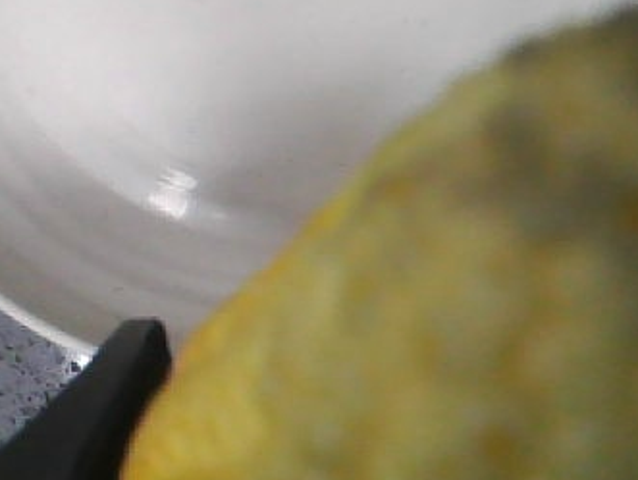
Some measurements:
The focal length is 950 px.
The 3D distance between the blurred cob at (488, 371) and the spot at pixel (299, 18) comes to 15.5 cm.
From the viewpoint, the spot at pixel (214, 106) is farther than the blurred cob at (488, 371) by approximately 14.5 cm.
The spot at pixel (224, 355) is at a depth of 8.7 cm.
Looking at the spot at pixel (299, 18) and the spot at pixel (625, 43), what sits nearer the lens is the spot at pixel (625, 43).
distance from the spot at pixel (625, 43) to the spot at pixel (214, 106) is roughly 16.3 cm
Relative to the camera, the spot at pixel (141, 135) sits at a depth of 22.2 cm.
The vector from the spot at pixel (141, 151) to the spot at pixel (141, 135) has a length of 0.4 cm.
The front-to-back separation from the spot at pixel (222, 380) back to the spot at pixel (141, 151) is 13.7 cm.
